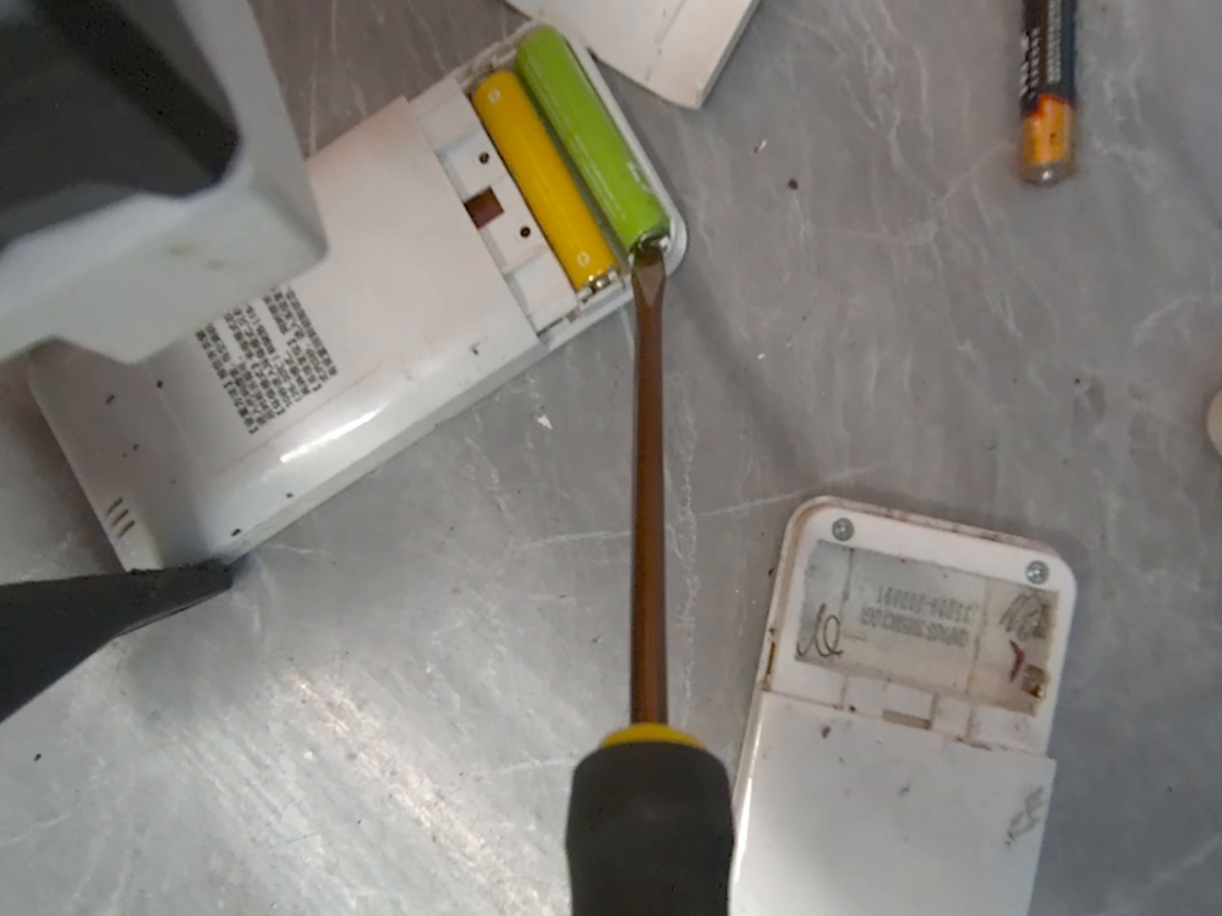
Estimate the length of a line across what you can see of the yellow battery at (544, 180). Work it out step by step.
Physical size: about 4.4 cm
Endpoints: (487, 77), (601, 281)
Apparent size = sqrt((601 - 487)^2 + (281 - 77)^2) = 234 px
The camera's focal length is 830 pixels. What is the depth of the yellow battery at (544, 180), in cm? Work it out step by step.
Distance = focal length * physical size / apparent size = 830 * 4.4 / 234 = 15.6 cm
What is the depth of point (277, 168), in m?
0.08
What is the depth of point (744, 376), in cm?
17.1
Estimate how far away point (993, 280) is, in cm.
16.8
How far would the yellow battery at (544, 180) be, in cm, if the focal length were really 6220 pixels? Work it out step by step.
Distance = focal length * physical size / apparent size = 6220 * 4.4 / 234 = 117.0 cm
